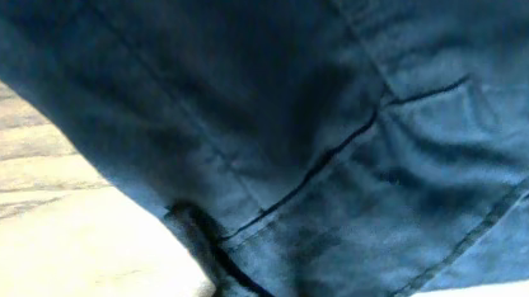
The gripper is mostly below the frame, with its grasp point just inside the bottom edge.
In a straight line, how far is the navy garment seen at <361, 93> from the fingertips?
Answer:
2.0 inches
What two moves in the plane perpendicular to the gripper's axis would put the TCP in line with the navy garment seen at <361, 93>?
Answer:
right by 0.8 inches; up by 1.8 inches
